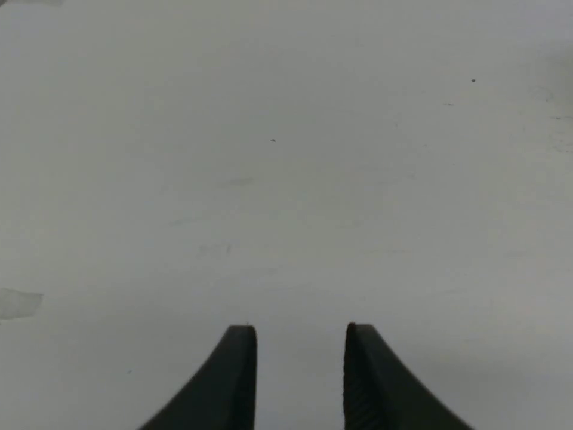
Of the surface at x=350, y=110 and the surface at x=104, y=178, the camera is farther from the surface at x=350, y=110.
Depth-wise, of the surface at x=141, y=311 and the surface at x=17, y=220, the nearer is the surface at x=141, y=311.
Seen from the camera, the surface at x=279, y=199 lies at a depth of 0.325m.
